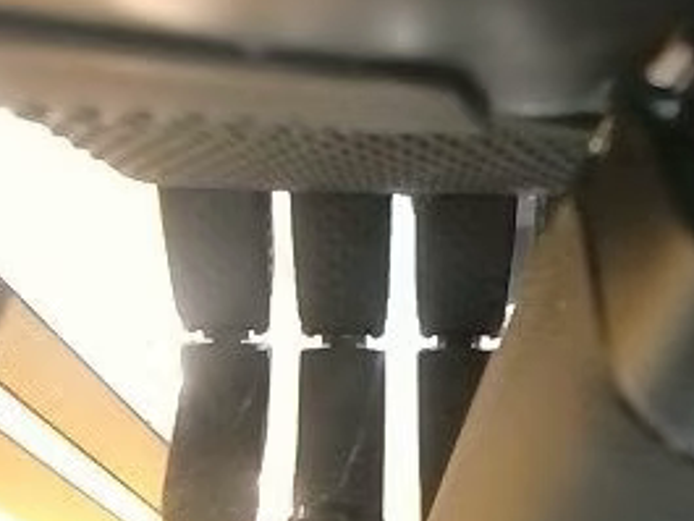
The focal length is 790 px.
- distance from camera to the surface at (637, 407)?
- Roughly 5.0 cm.
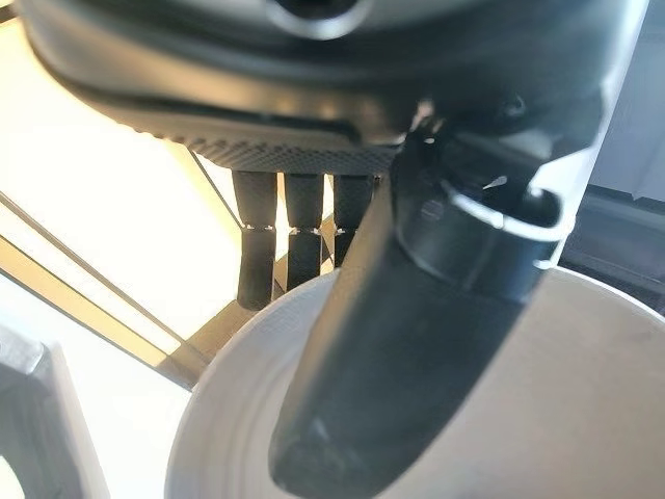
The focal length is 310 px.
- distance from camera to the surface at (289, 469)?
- Roughly 8.7 cm.
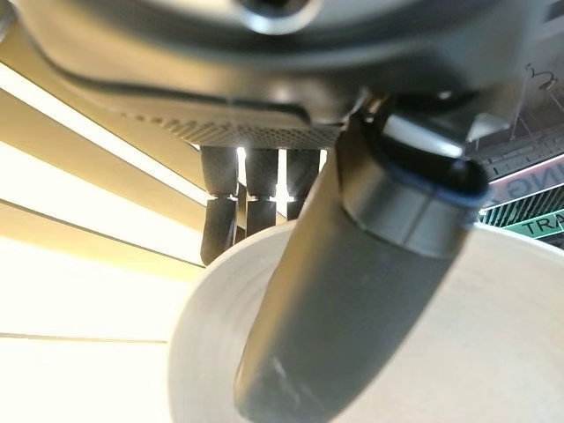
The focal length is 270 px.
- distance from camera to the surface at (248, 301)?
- Roughly 12.8 cm.
